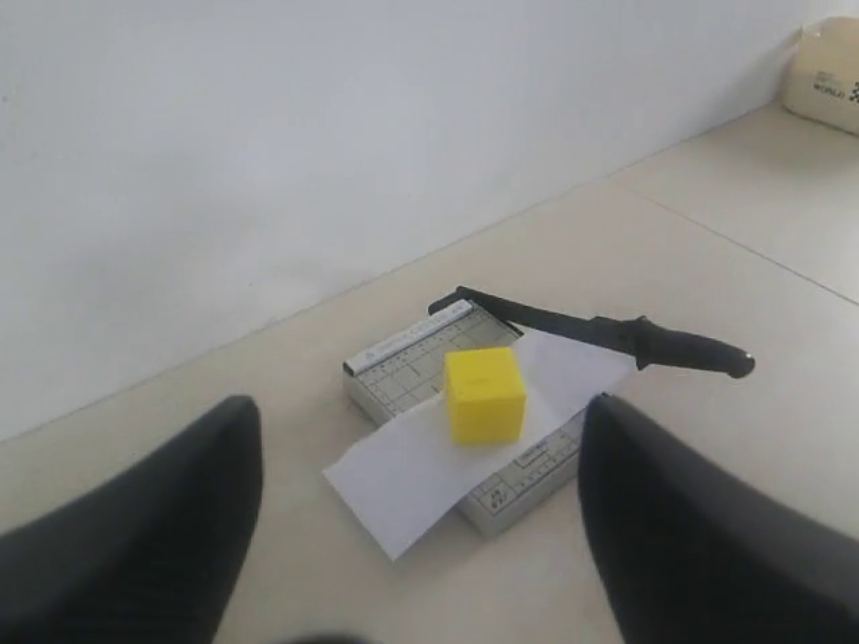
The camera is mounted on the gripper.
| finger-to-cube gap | 45 cm |
